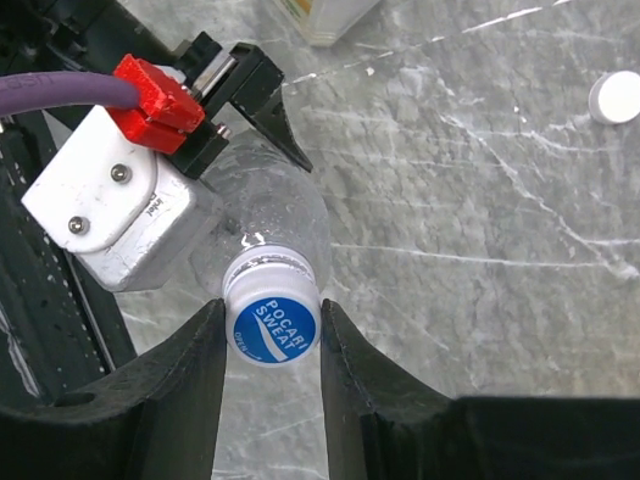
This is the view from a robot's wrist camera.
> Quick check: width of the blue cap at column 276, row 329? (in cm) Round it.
3 centimeters
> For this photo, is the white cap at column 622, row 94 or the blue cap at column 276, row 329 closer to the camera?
the blue cap
